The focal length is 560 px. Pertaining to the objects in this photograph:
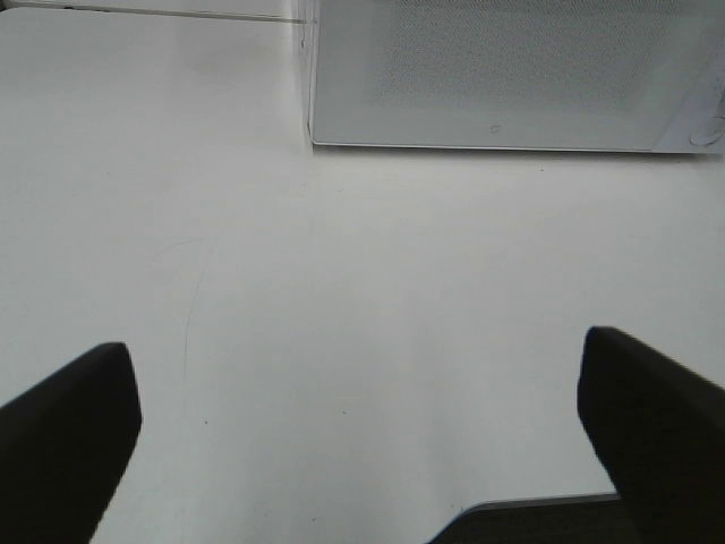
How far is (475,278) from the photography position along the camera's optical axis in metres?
0.449

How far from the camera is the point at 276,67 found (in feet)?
2.024

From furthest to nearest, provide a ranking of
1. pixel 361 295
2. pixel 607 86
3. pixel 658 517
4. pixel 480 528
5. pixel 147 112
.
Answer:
1. pixel 147 112
2. pixel 607 86
3. pixel 361 295
4. pixel 480 528
5. pixel 658 517

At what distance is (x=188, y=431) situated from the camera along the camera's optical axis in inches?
13.62

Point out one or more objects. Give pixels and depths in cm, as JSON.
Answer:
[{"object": "bare white table", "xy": [341, 319], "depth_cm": 41.2}]

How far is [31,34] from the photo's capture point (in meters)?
0.606

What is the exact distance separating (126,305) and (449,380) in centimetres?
23.3

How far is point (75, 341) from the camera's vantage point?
1.235ft

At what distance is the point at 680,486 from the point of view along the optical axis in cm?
9.0

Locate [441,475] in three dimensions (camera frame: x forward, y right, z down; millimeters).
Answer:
(346, 50, 140)

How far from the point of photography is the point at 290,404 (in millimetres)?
364

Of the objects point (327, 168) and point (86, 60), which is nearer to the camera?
point (327, 168)

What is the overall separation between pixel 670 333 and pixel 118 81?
0.553m

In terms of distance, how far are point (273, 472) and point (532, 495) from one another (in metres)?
0.159

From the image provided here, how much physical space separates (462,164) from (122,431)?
1.524 ft

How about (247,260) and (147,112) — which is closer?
(247,260)

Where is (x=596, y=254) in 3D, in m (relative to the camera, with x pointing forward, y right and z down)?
(0.481, 0.202, 0.006)

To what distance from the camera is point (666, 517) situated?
0.307 ft
